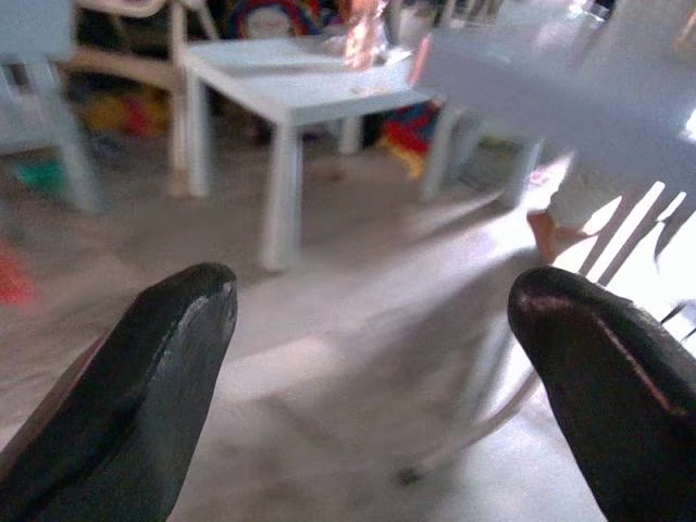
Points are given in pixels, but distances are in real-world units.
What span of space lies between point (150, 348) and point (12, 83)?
144.4 centimetres

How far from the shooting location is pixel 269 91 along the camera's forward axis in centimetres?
101.8

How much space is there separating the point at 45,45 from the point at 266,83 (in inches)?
20.11

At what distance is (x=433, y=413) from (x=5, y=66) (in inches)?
49.48

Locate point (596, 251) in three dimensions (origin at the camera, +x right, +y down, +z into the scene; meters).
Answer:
(0.369, -0.014, 0.678)

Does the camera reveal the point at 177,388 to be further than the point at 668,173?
No

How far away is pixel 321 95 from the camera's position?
41.24 inches

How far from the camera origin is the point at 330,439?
2.840 feet

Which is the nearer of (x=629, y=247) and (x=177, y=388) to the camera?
(x=177, y=388)

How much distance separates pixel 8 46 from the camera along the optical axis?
97.0cm

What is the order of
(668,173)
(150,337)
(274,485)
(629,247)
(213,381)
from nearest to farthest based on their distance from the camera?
(150,337) < (213,381) < (668,173) < (629,247) < (274,485)

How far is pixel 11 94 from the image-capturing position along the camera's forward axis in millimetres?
1029

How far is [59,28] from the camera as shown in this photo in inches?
40.00

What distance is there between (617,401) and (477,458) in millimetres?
911

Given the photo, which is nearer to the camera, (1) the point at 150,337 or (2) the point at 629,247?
(1) the point at 150,337

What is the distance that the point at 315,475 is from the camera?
0.82 metres

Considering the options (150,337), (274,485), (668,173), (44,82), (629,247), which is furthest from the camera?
(44,82)

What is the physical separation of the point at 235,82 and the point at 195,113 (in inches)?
11.01

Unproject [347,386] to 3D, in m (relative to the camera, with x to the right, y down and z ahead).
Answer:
(-0.016, 0.269, 0.951)

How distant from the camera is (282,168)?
103.2cm

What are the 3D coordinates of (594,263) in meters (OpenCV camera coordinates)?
(0.371, 0.004, 0.687)

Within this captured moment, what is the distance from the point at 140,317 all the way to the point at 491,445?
0.96 metres

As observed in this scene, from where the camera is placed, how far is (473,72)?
1.073ft
